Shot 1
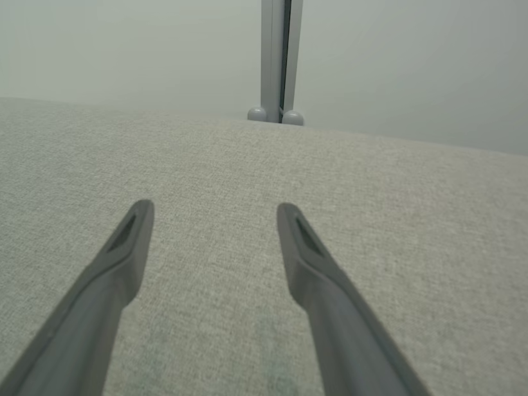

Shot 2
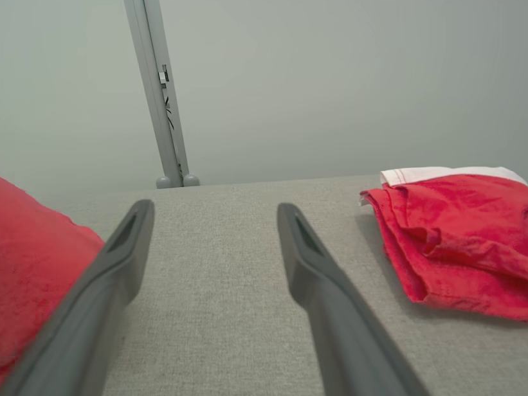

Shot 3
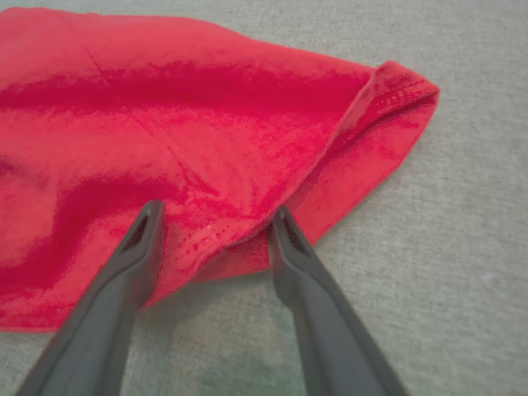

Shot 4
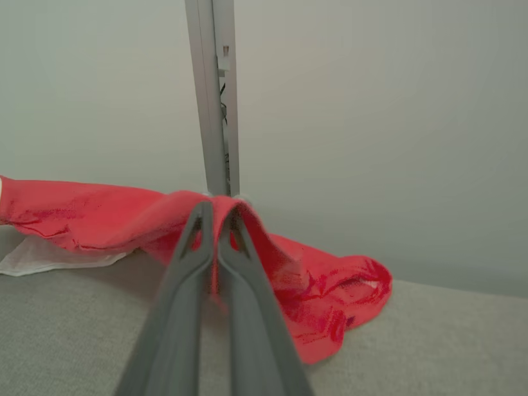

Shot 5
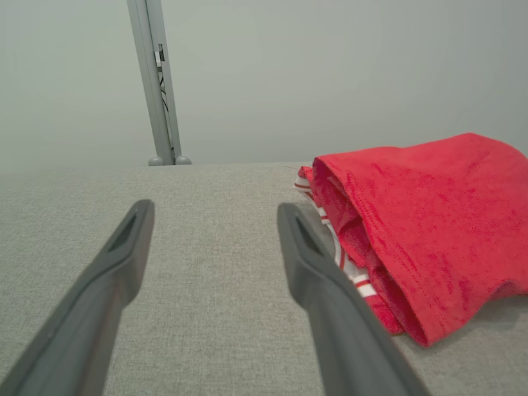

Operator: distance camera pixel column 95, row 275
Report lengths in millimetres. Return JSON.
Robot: {"estimate_mm": 68}
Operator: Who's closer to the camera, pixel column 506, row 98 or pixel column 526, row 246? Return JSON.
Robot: {"estimate": "pixel column 526, row 246"}
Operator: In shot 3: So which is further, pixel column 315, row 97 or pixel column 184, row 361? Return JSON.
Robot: {"estimate": "pixel column 315, row 97"}
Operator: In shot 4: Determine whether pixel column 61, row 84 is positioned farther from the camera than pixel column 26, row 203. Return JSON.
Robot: {"estimate": true}
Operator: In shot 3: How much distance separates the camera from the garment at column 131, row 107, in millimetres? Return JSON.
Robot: {"estimate_mm": 118}
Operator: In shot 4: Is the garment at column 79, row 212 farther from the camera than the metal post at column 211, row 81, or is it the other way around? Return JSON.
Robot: {"estimate": "metal post"}
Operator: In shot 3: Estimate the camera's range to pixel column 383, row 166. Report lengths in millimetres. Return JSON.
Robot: {"estimate_mm": 132}
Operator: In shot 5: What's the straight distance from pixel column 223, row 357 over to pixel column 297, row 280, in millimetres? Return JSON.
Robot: {"estimate_mm": 150}
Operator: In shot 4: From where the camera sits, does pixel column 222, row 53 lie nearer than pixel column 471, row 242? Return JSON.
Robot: {"estimate": true}
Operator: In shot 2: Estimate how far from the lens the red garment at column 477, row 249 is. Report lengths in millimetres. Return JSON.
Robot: {"estimate_mm": 247}
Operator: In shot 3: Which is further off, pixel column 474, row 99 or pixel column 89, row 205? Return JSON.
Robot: {"estimate": "pixel column 474, row 99"}
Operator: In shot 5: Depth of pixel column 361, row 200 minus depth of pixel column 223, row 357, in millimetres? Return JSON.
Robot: {"estimate_mm": 46}
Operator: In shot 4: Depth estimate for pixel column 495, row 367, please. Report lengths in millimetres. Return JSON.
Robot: {"estimate_mm": 243}
